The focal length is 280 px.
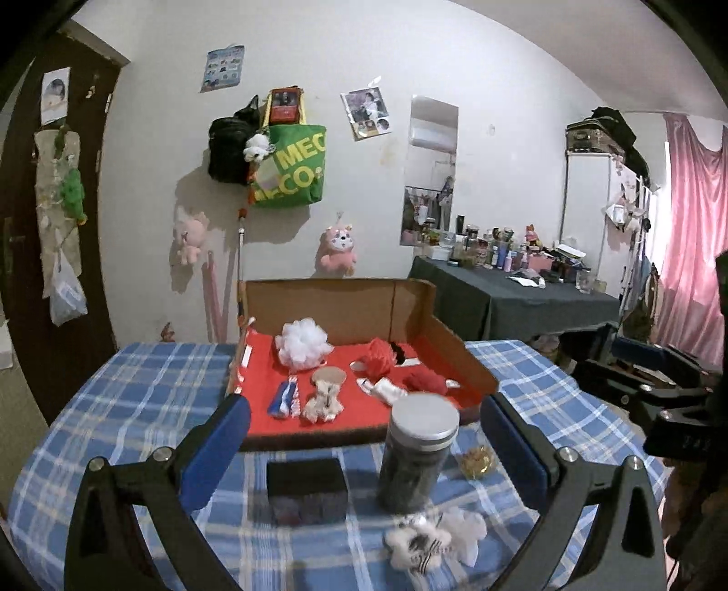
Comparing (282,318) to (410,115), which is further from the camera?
(410,115)

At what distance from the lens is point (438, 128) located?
125.1 centimetres

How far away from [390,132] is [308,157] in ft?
1.654

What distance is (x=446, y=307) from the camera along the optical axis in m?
1.177

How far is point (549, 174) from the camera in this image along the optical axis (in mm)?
1492

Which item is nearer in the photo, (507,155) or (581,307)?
(581,307)

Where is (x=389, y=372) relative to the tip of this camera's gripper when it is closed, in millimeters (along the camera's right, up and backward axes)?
(43, -66, -353)

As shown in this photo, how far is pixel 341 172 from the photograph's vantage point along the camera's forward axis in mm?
1249

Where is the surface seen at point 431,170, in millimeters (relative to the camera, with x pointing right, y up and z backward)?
(362, 787, -1339)

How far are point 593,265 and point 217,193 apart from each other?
7.512 ft

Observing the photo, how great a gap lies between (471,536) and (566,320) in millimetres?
1221

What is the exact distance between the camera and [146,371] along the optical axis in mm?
392

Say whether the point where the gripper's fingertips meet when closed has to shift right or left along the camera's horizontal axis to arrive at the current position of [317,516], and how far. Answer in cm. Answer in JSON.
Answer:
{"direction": "left", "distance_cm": 4.4}

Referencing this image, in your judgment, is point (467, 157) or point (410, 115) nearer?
point (410, 115)

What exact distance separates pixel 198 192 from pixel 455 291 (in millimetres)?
1298

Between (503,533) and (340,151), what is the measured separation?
1.470m

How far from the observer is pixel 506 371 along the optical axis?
1.659ft

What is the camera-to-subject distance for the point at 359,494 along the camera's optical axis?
0.838 feet

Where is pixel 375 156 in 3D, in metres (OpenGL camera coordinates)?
(0.054, 0.808, -1.249)

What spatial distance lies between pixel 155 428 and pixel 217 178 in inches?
44.84

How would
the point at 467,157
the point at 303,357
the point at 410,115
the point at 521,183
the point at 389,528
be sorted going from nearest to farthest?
the point at 389,528 < the point at 303,357 < the point at 410,115 < the point at 467,157 < the point at 521,183

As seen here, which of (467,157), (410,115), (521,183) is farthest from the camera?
(521,183)

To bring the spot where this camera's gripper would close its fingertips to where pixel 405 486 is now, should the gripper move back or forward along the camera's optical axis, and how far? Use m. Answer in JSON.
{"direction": "forward", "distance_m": 0.082}

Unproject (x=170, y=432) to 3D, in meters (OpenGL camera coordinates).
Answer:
(-0.258, -0.155, -0.280)

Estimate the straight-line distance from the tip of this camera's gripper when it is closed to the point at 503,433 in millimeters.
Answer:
68

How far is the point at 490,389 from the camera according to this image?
36.1 centimetres

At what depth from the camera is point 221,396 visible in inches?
14.75
